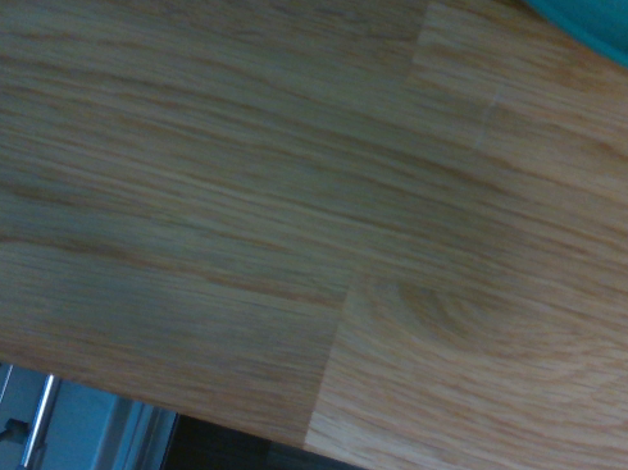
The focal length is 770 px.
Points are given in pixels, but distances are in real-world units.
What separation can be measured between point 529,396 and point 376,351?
0.162 ft

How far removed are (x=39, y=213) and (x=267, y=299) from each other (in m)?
0.08

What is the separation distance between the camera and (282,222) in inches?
9.59

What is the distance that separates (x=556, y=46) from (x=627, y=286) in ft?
0.26

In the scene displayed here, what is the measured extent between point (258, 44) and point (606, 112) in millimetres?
111

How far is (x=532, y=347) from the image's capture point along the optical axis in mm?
244

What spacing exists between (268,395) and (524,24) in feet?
0.46

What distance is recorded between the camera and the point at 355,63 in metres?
0.24

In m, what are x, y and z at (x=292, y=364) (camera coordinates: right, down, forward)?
(-0.007, 0.040, 0.244)

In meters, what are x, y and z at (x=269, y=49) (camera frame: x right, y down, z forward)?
(-0.014, -0.059, 0.242)

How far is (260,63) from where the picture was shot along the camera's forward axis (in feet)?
0.80

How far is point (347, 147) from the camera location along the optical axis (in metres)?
0.24

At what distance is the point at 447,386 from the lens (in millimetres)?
244

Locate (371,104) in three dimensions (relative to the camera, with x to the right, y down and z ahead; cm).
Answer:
(1.8, -4.1, 24.3)

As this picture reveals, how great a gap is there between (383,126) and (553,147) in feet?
0.17

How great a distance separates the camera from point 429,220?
243mm

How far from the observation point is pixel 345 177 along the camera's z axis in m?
0.24

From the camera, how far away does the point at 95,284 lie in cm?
24.4
